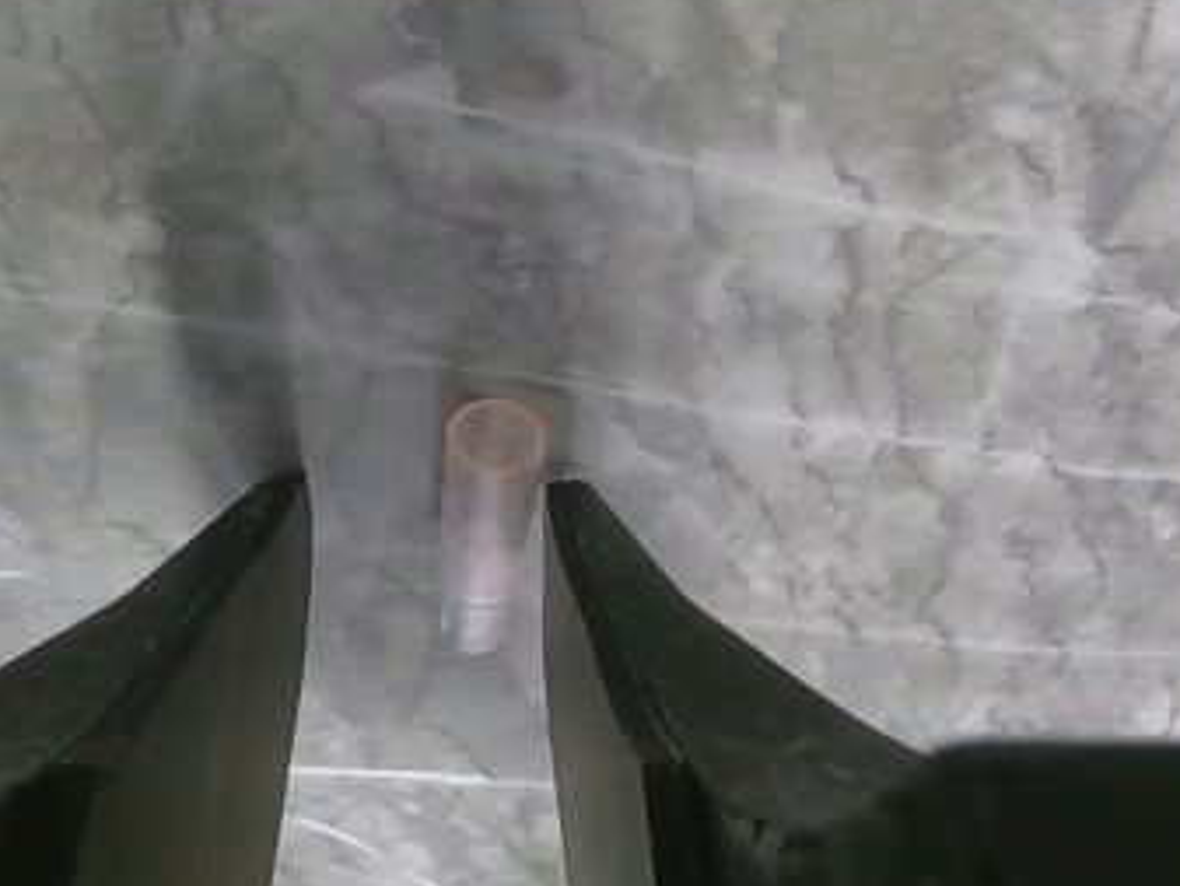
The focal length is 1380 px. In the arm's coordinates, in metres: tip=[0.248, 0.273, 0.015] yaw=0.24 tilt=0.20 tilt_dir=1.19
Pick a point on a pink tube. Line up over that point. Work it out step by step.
Pink tube: pixel (491, 450)
Spot straight below the gripper: (416, 491)
Error right in the picture ≈ 0.008 m
Error up in the picture ≈ 0.006 m
Picture right, in the arm's axes = (cos(yaw), sin(yaw)) = (cos(0.24), sin(0.24)) = (0.971, 0.238)
Picture up, in the arm's axes = (-sin(yaw), cos(yaw)) = (-0.238, 0.971)
Move = error right * picture right + error up * picture up = 0.008 * (0.971, 0.238) + 0.006 * (-0.238, 0.971) = (0.006, 0.008) m
Target = tip + move = (0.248, 0.273) + (0.006, 0.008) = (0.254, 0.281) m
Distance to move = sqrt(0.006^2 + 0.008^2) = 0.010 m
Lined up before the move (within 0.02 m)? 0.010 < 0.02, so yes
